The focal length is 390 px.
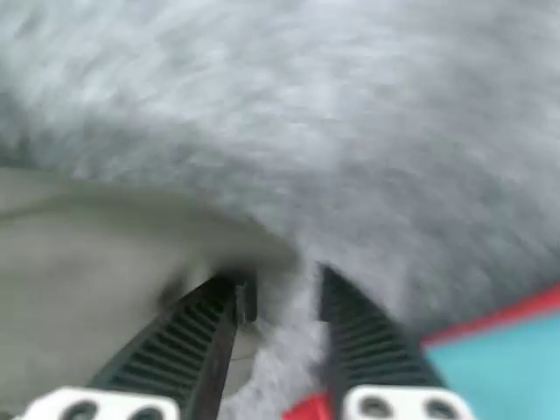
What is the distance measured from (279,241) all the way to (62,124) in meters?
0.086

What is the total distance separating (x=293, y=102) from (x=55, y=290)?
0.346ft

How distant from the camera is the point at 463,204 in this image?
15.3 centimetres

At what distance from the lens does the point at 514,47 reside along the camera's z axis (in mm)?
143

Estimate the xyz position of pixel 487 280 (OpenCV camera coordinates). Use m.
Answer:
(0.081, 0.028, 0.161)

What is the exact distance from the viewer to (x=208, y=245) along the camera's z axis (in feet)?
0.455

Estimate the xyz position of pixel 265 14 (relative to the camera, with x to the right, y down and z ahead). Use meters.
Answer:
(-0.008, -0.066, 0.134)

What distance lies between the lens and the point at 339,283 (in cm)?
12.3

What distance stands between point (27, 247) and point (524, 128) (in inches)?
7.15

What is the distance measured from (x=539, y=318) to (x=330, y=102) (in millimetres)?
98

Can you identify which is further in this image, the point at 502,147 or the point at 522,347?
the point at 502,147

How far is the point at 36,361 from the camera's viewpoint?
0.464 feet

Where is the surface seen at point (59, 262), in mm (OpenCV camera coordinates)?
(-78, 18, 134)

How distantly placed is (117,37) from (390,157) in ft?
0.340

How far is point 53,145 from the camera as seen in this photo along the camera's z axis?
13.7cm

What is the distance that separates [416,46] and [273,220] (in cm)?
8.1

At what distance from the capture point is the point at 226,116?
0.459 ft

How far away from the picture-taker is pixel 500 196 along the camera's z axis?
6.06 inches

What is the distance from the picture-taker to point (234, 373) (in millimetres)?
156

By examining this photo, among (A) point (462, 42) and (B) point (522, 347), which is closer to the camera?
(B) point (522, 347)
